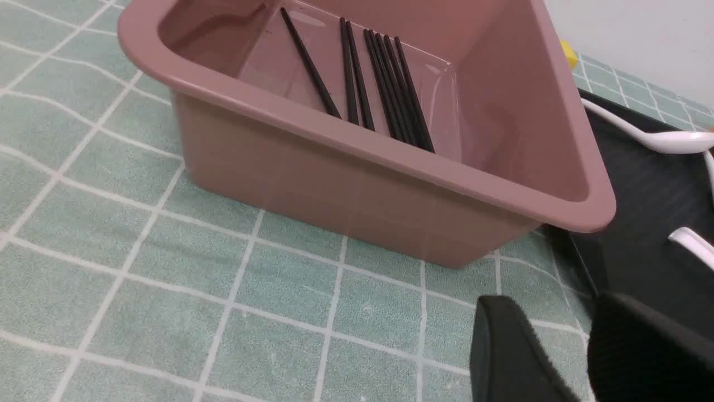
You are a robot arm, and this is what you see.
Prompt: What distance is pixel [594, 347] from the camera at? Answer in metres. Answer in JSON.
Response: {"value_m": 0.116}

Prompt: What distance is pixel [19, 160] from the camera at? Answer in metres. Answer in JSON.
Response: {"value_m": 0.233}

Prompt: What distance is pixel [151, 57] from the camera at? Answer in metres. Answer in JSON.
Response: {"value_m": 0.181}

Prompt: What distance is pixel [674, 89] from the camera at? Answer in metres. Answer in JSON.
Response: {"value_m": 0.605}

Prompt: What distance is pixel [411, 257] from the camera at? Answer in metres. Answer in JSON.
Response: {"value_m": 0.280}

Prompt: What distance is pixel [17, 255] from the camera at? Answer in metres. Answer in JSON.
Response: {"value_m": 0.205}

